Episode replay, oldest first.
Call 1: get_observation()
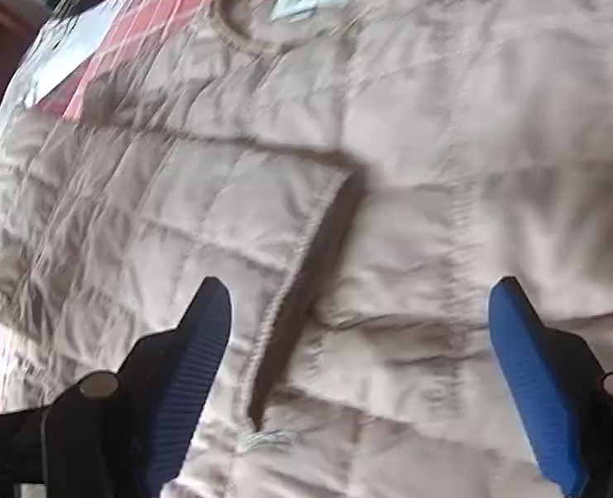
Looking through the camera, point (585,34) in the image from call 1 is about 15.3 cm away.
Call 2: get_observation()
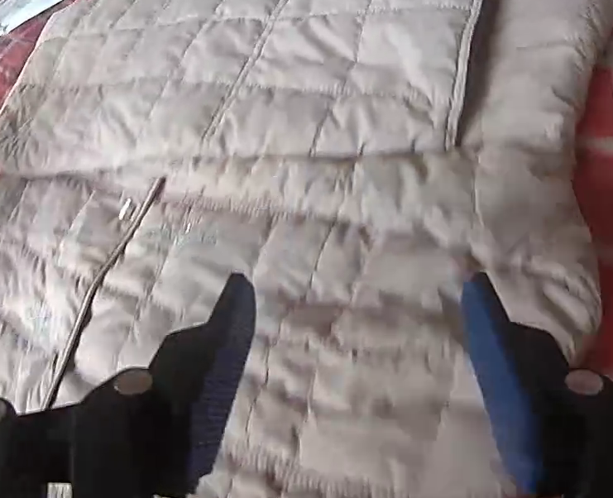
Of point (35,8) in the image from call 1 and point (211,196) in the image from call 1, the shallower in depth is point (211,196) in the image from call 1.
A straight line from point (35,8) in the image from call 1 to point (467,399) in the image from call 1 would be 296.5 cm long.
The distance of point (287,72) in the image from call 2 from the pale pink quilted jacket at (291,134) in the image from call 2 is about 4.5 cm.
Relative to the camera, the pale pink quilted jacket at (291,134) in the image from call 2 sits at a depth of 24.6 cm.
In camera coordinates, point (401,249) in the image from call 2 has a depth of 19.1 cm.
